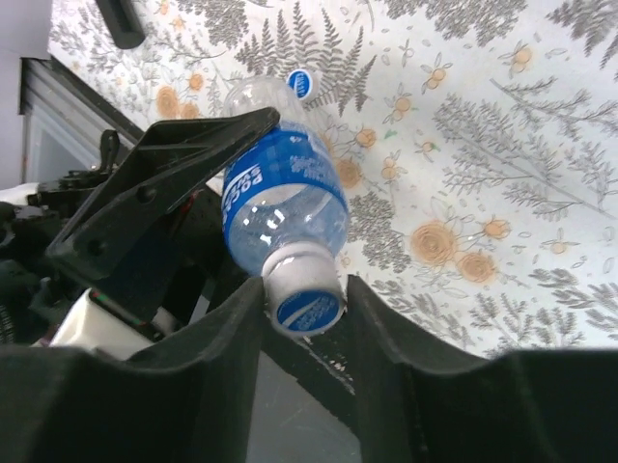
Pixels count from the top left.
Q1. Is the robot's tool lined up with the cap seen at x=299, y=272, allowing 2 cm of error?
A1. Yep

Q2. i need the depth for the bottle seen at x=284, y=206
[cm] No need to be exact.
A2. About 17 cm

Q3. what's the side-to-side gap from the fingers to the bottle seen at x=284, y=206
[cm] No need to be exact.
A3. Left: 1 cm

